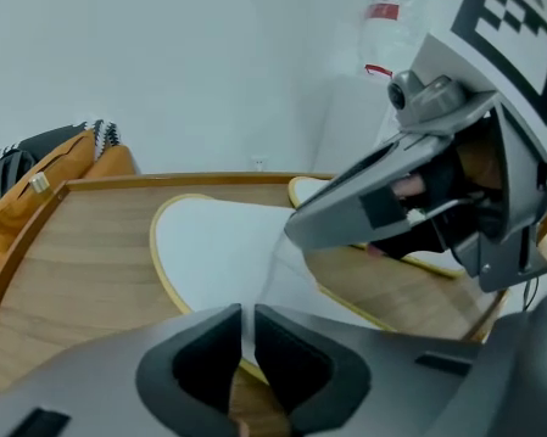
What's the distance from my viewpoint to point (234, 133)?
(A) 44 cm
(B) 71 cm
(B) 71 cm
Work out how far point (183, 49) is from the camera's viewpoint.
(A) 77 cm
(B) 43 cm
(C) 24 cm
(D) 14 cm
(B) 43 cm
i need the depth for point (307, 259)
(A) 40 cm
(B) 18 cm
(B) 18 cm
I'd like to know the distance between point (183, 49) and point (111, 208).
(A) 31 cm
(B) 16 cm
(C) 63 cm
(C) 63 cm
How much distance separates the camera from point (195, 156)?
(A) 73 cm
(B) 253 cm
(C) 136 cm
(D) 473 cm
(A) 73 cm
Let me know the depth of point (101, 293).
(A) 7 cm
(B) 11 cm
(C) 4 cm
(B) 11 cm
Less than 40 cm from the camera: is that where point (111, 208) is?
(A) No
(B) Yes
(B) Yes
